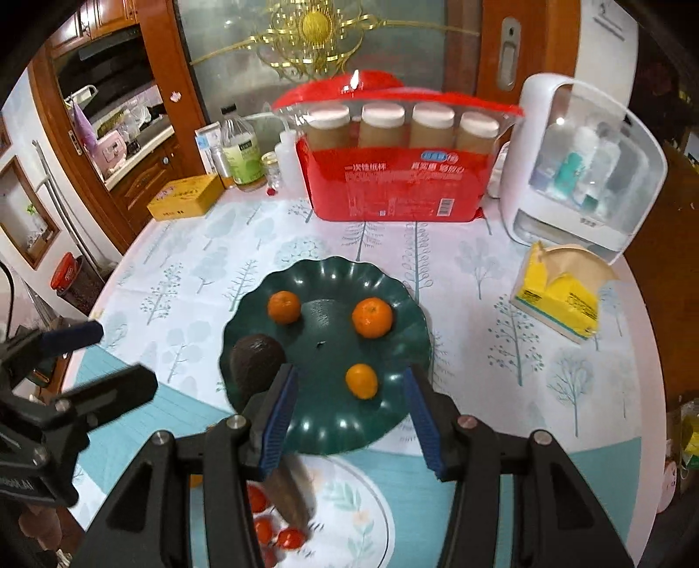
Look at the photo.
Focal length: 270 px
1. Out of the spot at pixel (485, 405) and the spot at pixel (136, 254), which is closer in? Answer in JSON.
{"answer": "spot at pixel (485, 405)"}
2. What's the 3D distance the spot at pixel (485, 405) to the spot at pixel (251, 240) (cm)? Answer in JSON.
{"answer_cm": 42.6}
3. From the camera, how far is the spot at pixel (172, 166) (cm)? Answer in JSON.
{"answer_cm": 119.4}
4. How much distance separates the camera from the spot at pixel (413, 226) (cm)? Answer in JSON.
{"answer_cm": 41.8}
